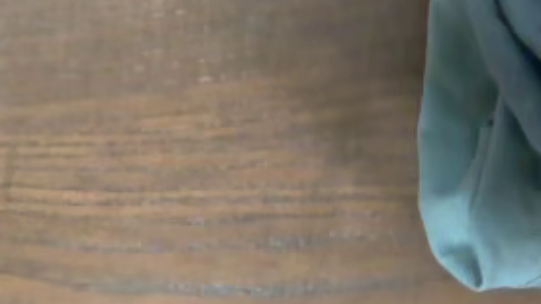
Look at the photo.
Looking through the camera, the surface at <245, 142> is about 257mm away.
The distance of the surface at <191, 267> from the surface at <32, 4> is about 144mm.
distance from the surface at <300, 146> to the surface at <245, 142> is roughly 21mm
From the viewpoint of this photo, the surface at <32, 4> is 287mm away.
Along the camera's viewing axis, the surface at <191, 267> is 248mm out.
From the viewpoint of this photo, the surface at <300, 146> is 254mm away.
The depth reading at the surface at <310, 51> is 262mm.
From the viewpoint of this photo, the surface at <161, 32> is 273mm away.
